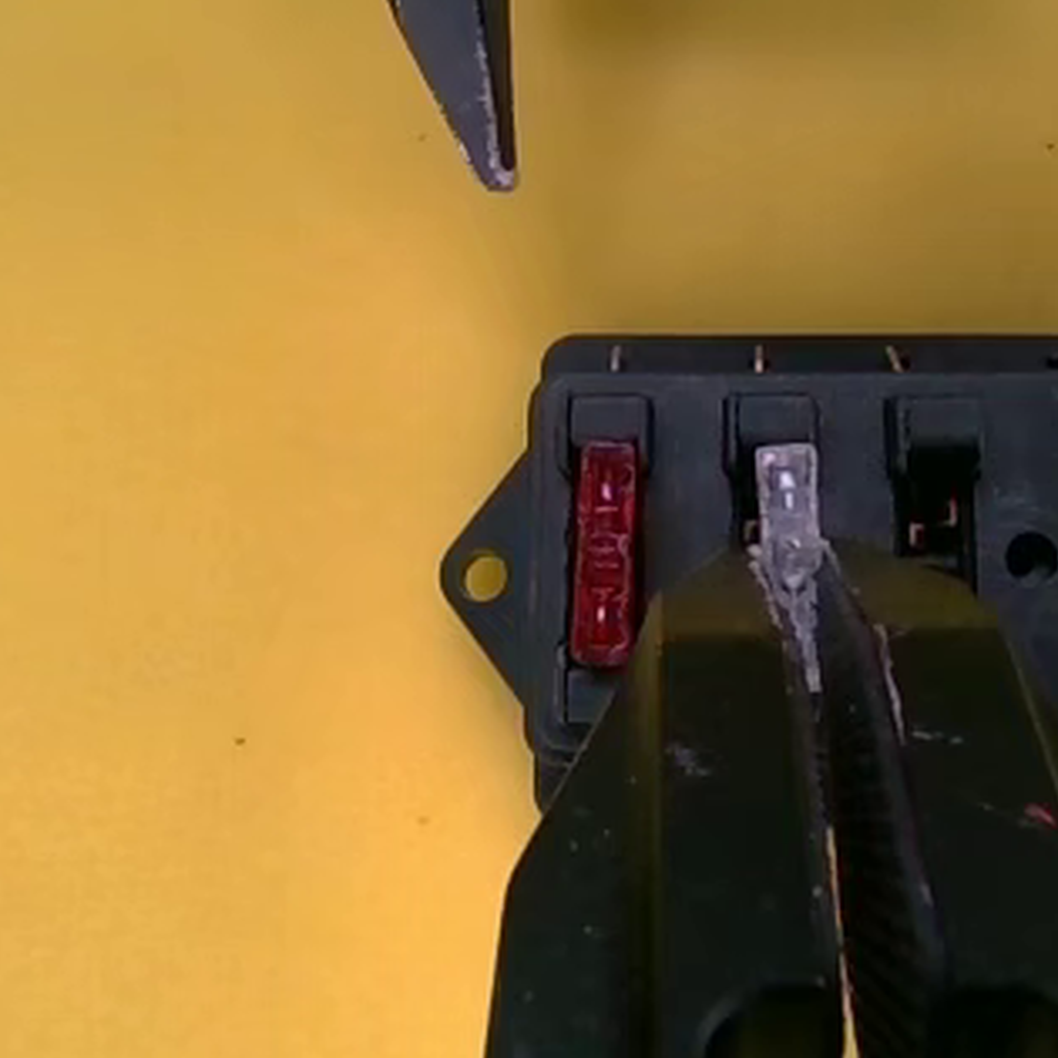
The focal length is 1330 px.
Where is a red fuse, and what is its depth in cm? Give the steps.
Location: (602, 555)
Edges: (602, 441), (602, 670)
Apparent size = 670 − 441 = 229 px
True size ≈ 2.2 cm
Distance from the camera = focal length × true size / apparent size = 1330 × 2.2 / 229 = 12.8 cm
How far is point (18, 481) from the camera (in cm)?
15.3
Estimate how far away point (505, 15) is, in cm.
13.2
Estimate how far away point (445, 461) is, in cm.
15.3
